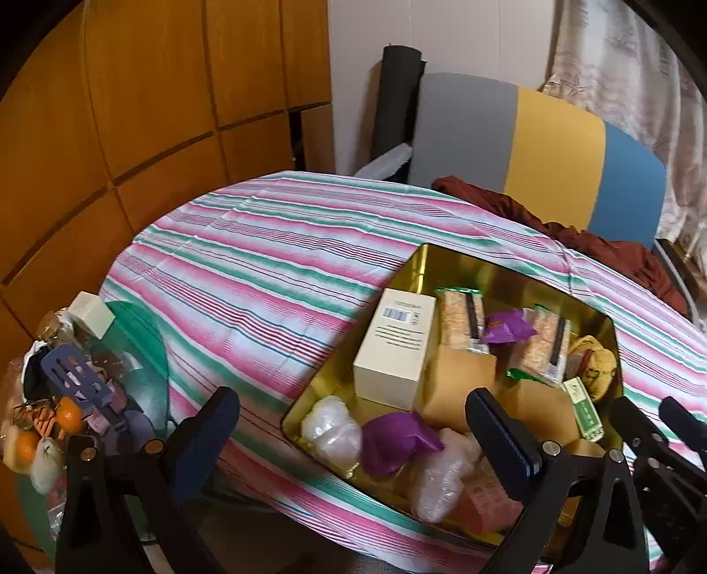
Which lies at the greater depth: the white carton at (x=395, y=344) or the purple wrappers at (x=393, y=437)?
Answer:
the white carton
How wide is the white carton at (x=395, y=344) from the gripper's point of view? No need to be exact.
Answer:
52 millimetres
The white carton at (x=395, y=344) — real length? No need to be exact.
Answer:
108 millimetres
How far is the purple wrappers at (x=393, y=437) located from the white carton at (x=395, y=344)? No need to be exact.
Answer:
74 millimetres
